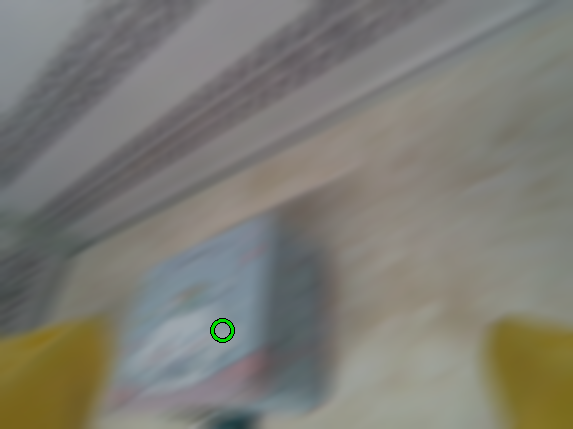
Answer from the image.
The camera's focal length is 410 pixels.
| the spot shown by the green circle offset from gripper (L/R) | 5 cm left |
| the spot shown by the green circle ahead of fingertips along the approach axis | 14 cm |
